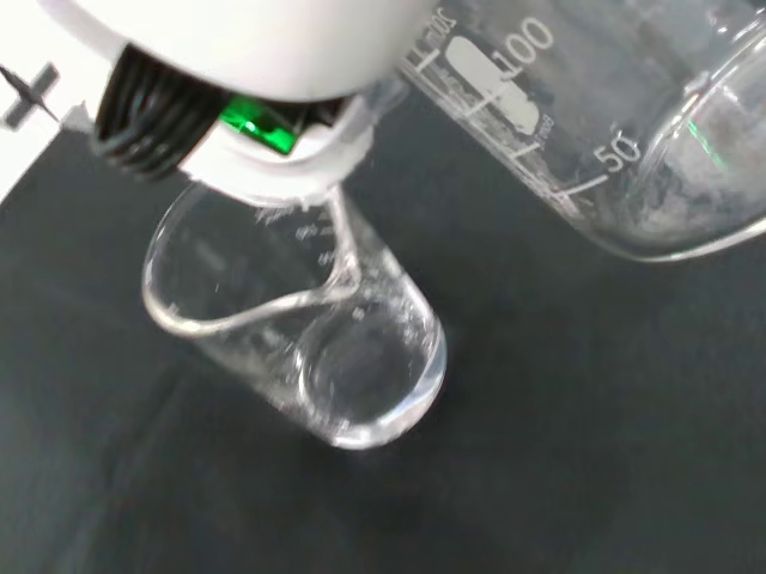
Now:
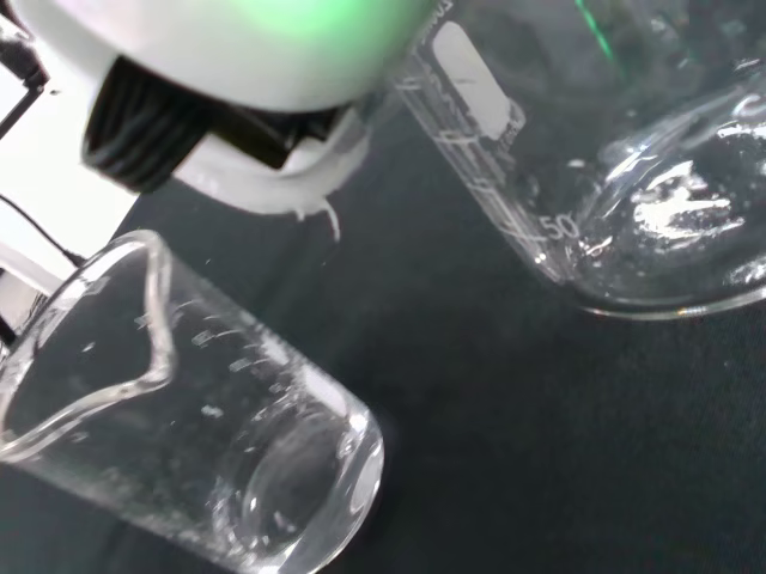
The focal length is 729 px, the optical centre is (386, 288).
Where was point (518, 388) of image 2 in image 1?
[571, 319]
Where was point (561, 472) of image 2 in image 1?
[609, 394]
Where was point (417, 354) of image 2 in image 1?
[473, 274]
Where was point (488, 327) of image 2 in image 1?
[543, 261]
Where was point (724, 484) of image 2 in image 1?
[743, 420]
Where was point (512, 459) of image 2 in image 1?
[566, 378]
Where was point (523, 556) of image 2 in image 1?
[575, 454]
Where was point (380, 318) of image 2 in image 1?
[433, 234]
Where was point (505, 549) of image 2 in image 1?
[559, 447]
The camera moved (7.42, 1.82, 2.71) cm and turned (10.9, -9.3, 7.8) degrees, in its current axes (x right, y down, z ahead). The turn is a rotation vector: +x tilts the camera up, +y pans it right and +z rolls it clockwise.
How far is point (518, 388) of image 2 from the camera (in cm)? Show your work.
In image 1: (571, 319)
Lens distortion: small
Corrected for the turn = (571, 319) rotated by (-10.9, 9.3, -7.8) degrees = (723, 430)
Disparity in x = 723 - 518 = 205 px
Pixels from centre = 723 - 386 = 337 px
Depth = (focal length * move right - pixels from centre * move ahead) / disparity = (729 * 7.42 - 337 * 2.71) / 205 = (5409.18 - 913.27) / 205 = 4495.91 / 205 = 21.9 cm
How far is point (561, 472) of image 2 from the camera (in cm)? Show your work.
In image 1: (609, 394)
Lens distortion: small
Corrected for the turn = (609, 394) rotated by (-10.9, 9.3, -7.8) degrees = (785, 510)
Disparity in x = 785 - 561 = 224 px
Pixels from centre = 785 - 386 = 399 px
Depth = (focal length * move right - pixels from centre * move ahead) / disparity = (729 * 7.42 - 399 * 2.71) / 224 = (5409.18 - 1081.29) / 224 = 4327.89 / 224 = 19.3 cm
